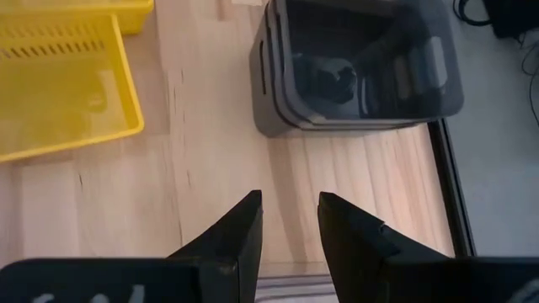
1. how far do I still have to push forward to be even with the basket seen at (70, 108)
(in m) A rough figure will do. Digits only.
0.17
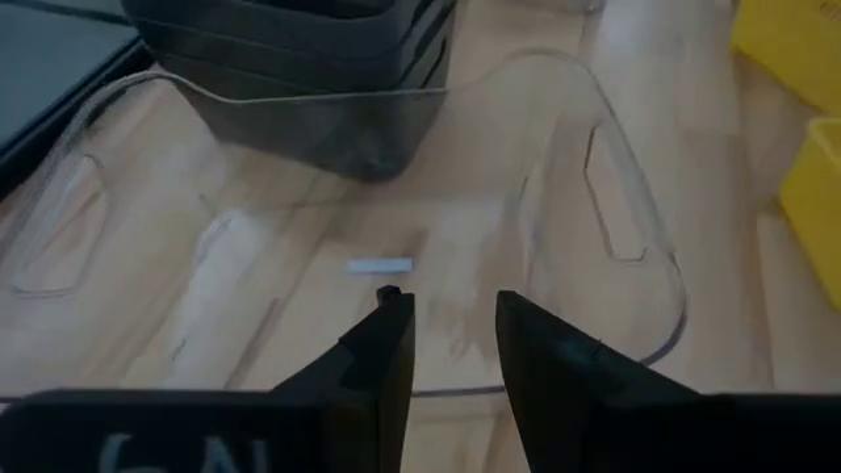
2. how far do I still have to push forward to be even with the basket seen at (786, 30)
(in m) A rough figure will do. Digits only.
0.29
